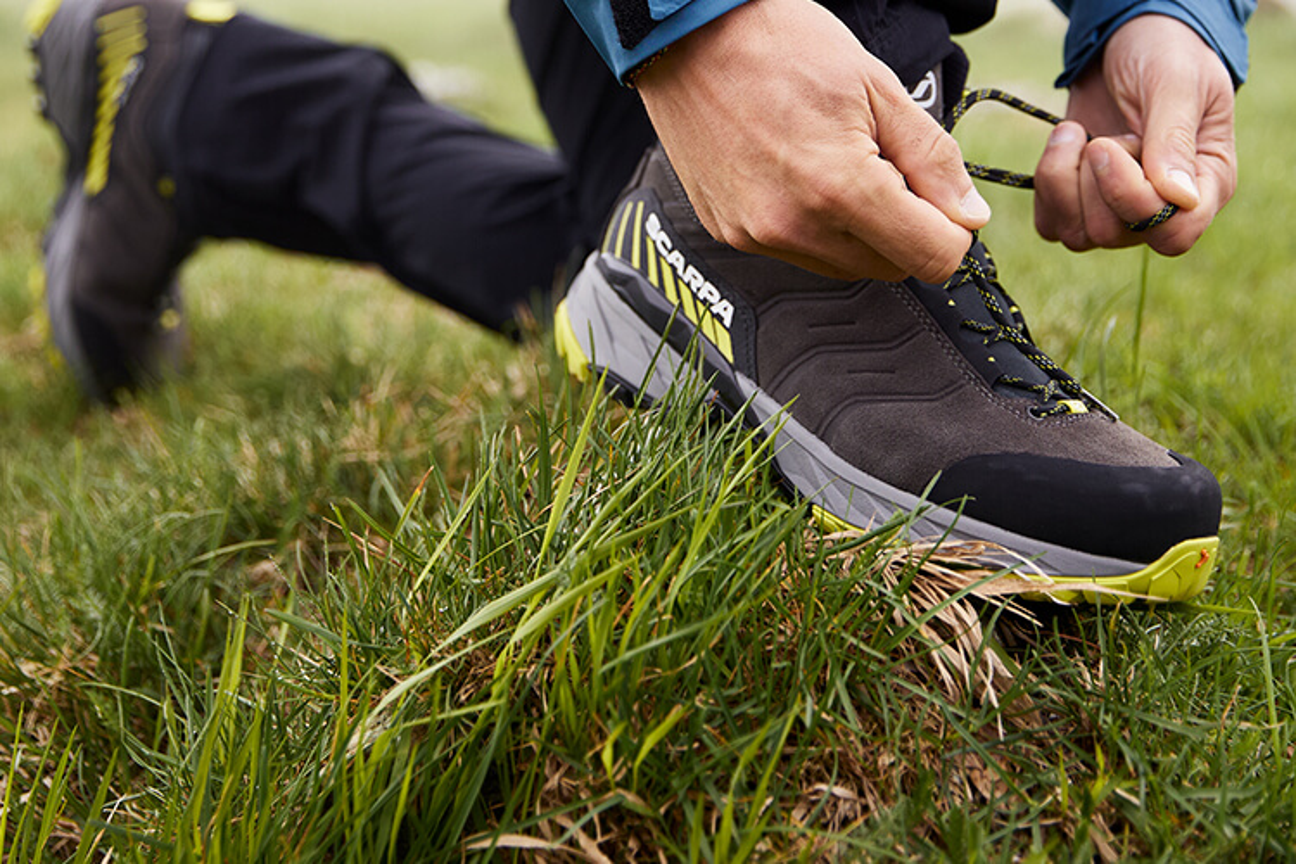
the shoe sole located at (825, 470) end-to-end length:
28 cm.
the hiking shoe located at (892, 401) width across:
12 cm.
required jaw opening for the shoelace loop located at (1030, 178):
4 cm.
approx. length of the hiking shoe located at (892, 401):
28 cm.
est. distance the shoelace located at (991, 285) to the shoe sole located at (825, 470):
11 cm.
